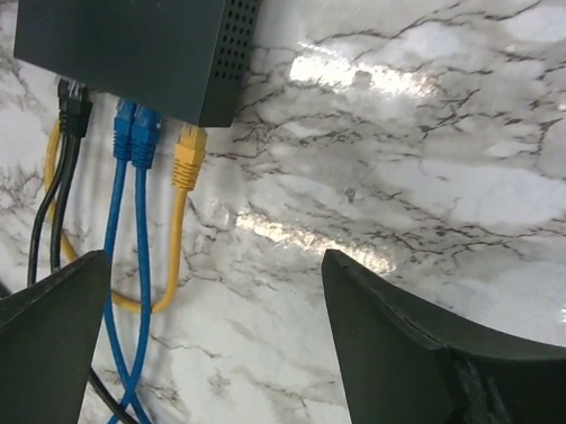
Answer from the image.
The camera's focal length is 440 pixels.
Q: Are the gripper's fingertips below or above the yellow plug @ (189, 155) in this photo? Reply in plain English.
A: In the photo, the gripper's fingertips are below the yellow plug @ (189, 155).
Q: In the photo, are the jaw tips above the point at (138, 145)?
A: No.
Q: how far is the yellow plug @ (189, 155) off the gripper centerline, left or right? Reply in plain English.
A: Laterally, the yellow plug @ (189, 155) lies away from the gripper tips by 1.3 cm left.
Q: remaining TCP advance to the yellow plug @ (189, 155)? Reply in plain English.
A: Along where the gripper points, the separation between its tips and the yellow plug @ (189, 155) is 7.1 cm.
